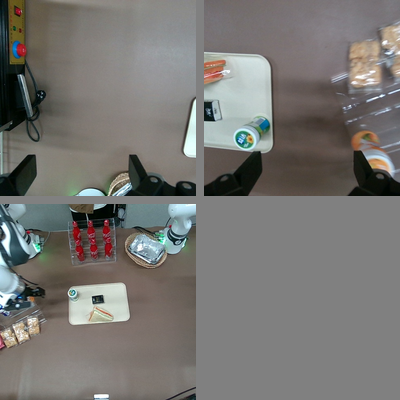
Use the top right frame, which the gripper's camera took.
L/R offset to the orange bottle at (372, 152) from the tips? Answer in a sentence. I need to move sideways to line up with the orange bottle at (372, 152), and the move is 90 millimetres to the right.
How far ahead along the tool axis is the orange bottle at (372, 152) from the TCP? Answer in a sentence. The remaining forward travel before the fingers are even with the orange bottle at (372, 152) is 77 millimetres.
